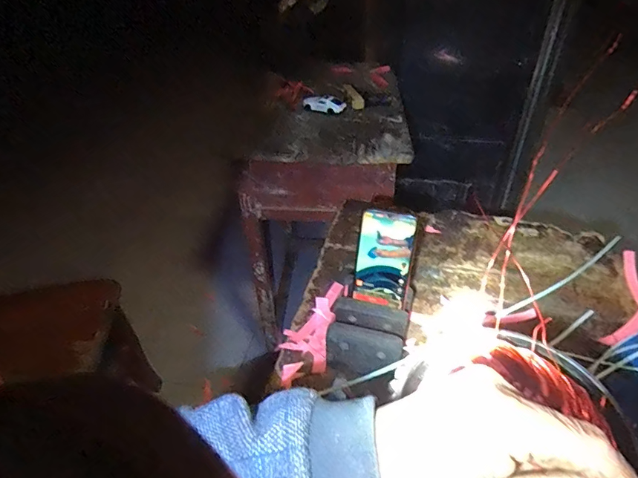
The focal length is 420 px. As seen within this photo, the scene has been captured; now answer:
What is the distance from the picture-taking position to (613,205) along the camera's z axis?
1766 millimetres

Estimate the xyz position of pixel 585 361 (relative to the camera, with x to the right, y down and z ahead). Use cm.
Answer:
(37.2, 17.1, 58.2)

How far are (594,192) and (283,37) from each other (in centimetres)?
147.3

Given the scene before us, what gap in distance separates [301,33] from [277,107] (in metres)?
0.322

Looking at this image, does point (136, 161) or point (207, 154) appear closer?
point (136, 161)

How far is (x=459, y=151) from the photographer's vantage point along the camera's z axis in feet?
4.182

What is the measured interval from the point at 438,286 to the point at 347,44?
0.929 metres

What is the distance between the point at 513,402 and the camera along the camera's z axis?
20.5 centimetres

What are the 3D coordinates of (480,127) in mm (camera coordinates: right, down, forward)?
(477, -330, 1235)

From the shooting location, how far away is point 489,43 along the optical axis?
111.6cm

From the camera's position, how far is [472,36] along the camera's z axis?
44.36 inches

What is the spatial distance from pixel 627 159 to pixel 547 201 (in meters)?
0.339

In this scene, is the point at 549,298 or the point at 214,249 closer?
the point at 549,298

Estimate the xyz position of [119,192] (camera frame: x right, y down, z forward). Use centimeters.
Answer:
(-69.3, -16.1, 145.2)

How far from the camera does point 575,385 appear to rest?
0.314m

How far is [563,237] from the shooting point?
0.783 m

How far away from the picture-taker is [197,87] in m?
1.198

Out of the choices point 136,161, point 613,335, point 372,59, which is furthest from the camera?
point 136,161

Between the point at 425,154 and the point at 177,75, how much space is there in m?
0.753

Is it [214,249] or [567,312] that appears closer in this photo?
[567,312]

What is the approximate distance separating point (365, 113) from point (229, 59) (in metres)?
0.467

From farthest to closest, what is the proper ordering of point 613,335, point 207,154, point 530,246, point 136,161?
point 207,154 > point 136,161 > point 530,246 > point 613,335

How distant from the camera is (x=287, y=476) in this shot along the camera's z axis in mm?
219
